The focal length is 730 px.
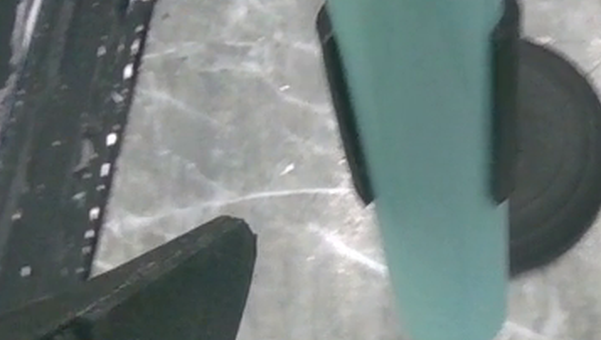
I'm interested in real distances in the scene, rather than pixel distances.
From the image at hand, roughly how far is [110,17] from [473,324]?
302 millimetres

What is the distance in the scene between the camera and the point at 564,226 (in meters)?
0.298

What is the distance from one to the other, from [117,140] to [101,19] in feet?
0.239

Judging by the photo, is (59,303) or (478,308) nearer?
(59,303)

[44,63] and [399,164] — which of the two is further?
[44,63]

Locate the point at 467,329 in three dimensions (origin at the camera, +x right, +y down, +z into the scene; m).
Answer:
(0.044, 0.043, 0.192)

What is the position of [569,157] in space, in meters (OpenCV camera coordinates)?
(0.117, -0.005, 0.303)

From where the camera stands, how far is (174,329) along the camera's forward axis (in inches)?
4.93

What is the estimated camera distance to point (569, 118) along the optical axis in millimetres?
309

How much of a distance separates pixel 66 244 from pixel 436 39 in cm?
30.0

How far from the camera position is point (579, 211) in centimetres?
29.7

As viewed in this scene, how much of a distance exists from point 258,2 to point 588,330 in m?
0.238

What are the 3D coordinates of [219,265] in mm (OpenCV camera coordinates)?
(-14, 18, 143)

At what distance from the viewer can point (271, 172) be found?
367 millimetres

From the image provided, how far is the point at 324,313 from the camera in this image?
336 mm

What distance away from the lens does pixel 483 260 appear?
6.84 inches

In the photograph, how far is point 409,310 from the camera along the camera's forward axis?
0.194 m

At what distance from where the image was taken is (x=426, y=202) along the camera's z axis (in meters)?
0.158

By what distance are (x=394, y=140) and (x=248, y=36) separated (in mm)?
262

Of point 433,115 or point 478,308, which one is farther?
point 478,308

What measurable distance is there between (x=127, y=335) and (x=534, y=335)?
9.11 inches

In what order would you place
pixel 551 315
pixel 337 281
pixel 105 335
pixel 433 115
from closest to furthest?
pixel 105 335 → pixel 433 115 → pixel 551 315 → pixel 337 281

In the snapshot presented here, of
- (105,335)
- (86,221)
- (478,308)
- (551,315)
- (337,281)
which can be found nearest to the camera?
(105,335)
